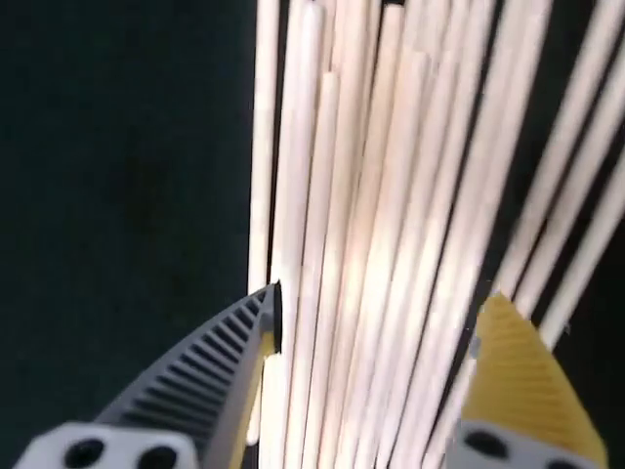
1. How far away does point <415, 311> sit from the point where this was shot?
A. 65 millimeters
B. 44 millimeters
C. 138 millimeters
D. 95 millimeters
C. 138 millimeters
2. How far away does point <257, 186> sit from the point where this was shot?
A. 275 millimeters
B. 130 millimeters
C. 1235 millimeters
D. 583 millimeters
B. 130 millimeters
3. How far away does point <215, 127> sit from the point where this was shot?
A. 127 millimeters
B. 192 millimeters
A. 127 millimeters
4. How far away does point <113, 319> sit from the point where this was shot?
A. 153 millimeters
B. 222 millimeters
A. 153 millimeters
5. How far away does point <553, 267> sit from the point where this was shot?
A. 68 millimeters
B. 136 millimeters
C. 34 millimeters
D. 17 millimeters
B. 136 millimeters
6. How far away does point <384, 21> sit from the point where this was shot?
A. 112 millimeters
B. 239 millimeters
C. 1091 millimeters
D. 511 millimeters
A. 112 millimeters
